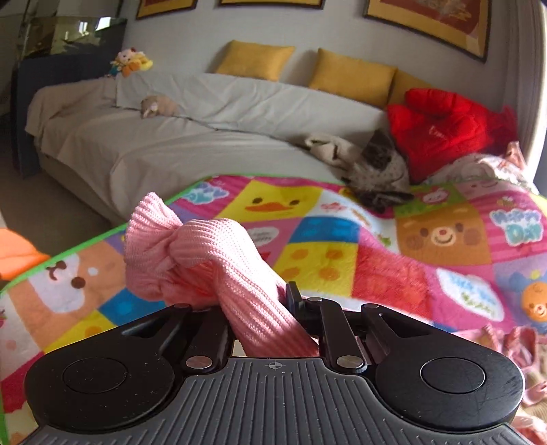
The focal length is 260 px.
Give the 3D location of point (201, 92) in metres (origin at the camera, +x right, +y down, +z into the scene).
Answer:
(-0.389, -0.723, 1.204)

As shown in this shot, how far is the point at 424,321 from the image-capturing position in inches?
8.31

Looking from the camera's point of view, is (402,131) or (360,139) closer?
(402,131)

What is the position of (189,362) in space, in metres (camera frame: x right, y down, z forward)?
(-0.023, 0.037, 0.060)

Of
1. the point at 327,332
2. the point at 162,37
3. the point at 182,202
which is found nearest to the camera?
the point at 327,332

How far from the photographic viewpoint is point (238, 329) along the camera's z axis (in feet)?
0.269

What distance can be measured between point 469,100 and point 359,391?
1133 millimetres

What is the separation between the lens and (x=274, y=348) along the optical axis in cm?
8.5

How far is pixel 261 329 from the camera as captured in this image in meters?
0.083

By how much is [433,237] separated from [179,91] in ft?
4.673

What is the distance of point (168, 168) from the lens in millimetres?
687

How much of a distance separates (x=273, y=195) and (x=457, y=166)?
0.598 metres

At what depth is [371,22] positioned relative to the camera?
0.923 metres

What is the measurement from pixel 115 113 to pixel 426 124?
55.12 inches

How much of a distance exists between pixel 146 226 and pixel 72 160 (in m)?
1.168

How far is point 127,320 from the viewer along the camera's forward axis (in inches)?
10.00

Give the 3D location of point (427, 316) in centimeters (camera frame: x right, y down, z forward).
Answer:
(15.7, 9.1, 21.7)

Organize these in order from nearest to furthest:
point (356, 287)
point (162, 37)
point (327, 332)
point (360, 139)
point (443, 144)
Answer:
point (327, 332)
point (356, 287)
point (443, 144)
point (360, 139)
point (162, 37)

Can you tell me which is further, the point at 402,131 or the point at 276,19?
the point at 276,19

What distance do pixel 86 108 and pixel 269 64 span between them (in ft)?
3.877

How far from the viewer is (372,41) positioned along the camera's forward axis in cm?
96.9

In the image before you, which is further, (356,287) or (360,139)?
(360,139)

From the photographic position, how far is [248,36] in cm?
117.6
